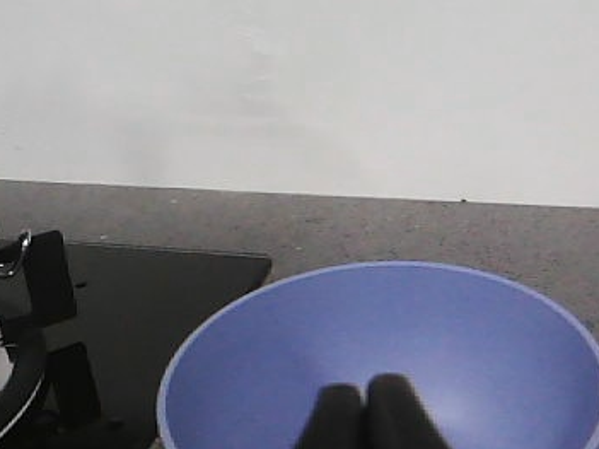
Find the distance between the spot at (466, 67) and the camera. A rough figure will do.
54 cm
Along the viewing direction, how far away is the spot at (408, 289)? A rough figure will do.
34 cm
Estimate depth: the spot at (417, 125). A rough figure will do.
57 cm
Which one is farther, camera-wise: the spot at (418, 253) or the spot at (330, 337)?
the spot at (418, 253)
So how far away from us is the spot at (234, 369) in this picture? A rough figure will do.
32 cm
How far do you reckon the spot at (330, 337) is from the spot at (417, 125)? A rough figure will do.
26 cm
Between the spot at (234, 369) and the spot at (466, 67), what's the distance? A rough figure will do.
30 cm
